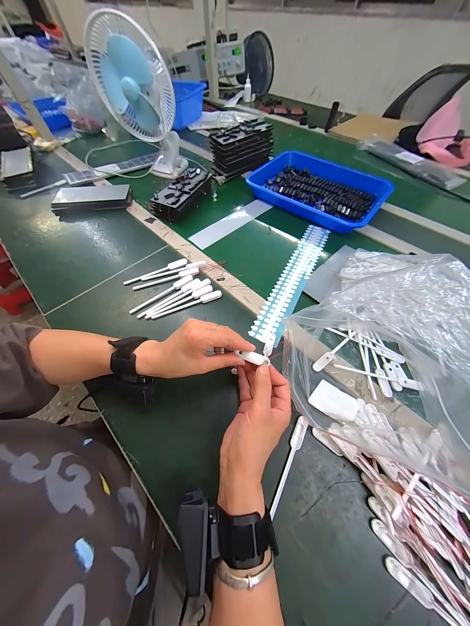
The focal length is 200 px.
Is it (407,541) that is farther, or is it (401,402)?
(401,402)

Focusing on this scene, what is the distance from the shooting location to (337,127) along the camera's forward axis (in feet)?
2.95

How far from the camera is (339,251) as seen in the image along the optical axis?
48.6cm

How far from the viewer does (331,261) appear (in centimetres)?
46.9

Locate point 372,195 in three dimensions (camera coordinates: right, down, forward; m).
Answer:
(0.407, -0.348, 0.588)

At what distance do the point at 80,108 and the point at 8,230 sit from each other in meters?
0.66

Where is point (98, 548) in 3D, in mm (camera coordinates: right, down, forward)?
(-143, 247, 208)

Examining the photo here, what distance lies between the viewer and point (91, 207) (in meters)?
0.56

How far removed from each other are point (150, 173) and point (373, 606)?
1.02 metres

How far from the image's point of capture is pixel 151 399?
0.29 metres

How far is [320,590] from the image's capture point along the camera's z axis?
8.38 inches

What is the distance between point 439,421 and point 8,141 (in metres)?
1.39

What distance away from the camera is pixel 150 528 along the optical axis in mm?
289

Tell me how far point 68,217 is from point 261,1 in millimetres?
2404

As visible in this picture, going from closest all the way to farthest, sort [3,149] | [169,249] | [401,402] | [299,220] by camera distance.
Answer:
[401,402] → [169,249] → [299,220] → [3,149]

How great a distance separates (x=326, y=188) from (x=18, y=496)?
842 mm

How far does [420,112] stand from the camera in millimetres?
1326

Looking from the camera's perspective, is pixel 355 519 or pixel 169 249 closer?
pixel 355 519

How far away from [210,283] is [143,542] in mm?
405

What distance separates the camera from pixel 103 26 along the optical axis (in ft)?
1.49

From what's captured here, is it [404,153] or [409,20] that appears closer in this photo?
[404,153]

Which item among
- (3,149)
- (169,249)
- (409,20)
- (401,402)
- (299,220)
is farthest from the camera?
(409,20)

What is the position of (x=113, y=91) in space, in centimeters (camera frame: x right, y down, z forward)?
(-31.8, -58.1, 52.2)
